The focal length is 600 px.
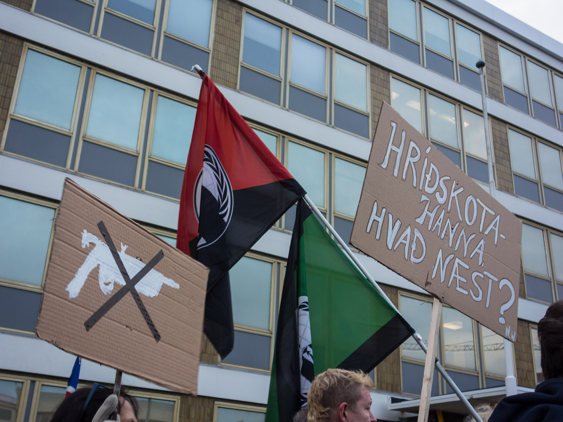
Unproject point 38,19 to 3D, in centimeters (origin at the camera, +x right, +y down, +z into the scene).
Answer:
(-432, -341, 1065)

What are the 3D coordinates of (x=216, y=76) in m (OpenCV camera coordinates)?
(-1.35, -2.78, 12.38)

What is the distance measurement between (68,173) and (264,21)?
589 cm

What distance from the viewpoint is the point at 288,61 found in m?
13.6

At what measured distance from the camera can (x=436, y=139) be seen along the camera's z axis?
50.5 feet

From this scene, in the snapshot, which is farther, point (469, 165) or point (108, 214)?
point (469, 165)

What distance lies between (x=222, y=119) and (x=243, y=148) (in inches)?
14.4

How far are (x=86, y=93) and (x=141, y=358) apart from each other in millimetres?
8959

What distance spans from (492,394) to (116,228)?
410 inches

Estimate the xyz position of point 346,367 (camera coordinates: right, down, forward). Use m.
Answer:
(0.52, 1.25, 4.79)

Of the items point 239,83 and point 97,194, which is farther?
point 239,83

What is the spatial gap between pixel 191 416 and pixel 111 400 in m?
8.23

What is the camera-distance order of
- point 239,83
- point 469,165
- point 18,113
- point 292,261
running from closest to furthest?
point 292,261 → point 18,113 → point 239,83 → point 469,165

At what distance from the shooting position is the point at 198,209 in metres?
5.55

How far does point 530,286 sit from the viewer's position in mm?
15430

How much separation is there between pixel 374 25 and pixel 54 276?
14139 mm

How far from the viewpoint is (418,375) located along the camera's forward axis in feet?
42.8

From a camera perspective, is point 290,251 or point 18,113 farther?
point 18,113

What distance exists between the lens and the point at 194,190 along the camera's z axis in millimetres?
5664

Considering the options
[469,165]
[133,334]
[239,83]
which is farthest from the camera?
[469,165]

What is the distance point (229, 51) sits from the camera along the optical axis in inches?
504

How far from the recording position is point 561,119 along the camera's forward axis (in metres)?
18.4

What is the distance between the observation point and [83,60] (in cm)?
1098
